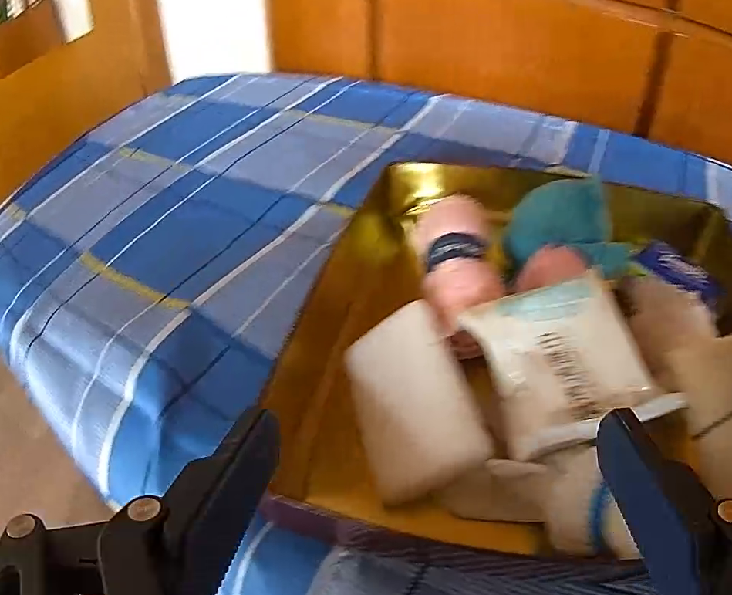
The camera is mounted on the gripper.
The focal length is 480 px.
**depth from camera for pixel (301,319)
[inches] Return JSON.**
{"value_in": 9.7}

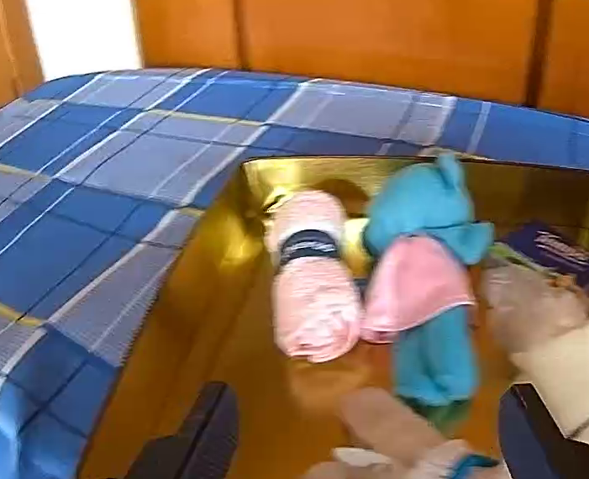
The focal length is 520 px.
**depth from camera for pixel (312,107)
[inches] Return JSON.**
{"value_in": 21.6}

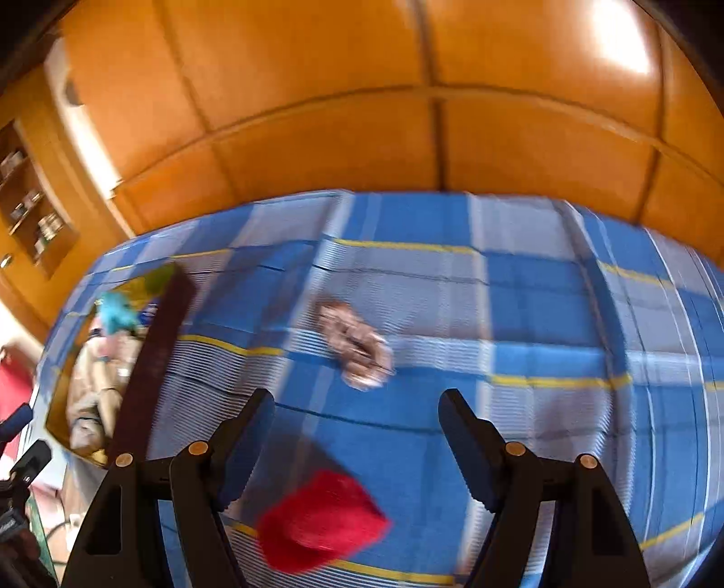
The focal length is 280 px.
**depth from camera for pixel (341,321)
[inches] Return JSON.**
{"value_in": 9.3}

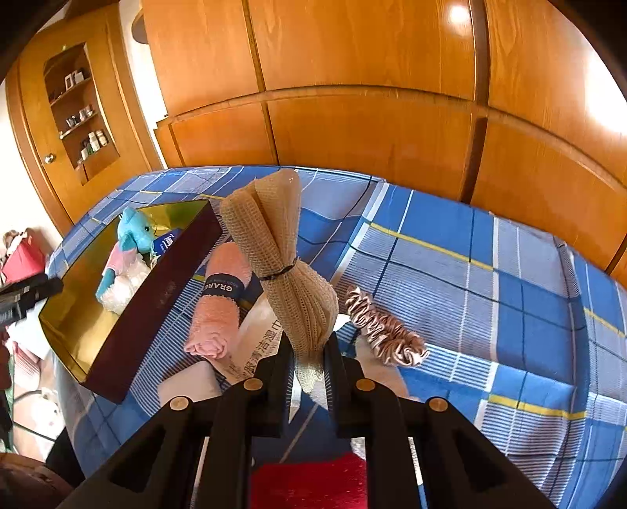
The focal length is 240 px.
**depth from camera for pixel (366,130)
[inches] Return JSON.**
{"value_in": 13.3}

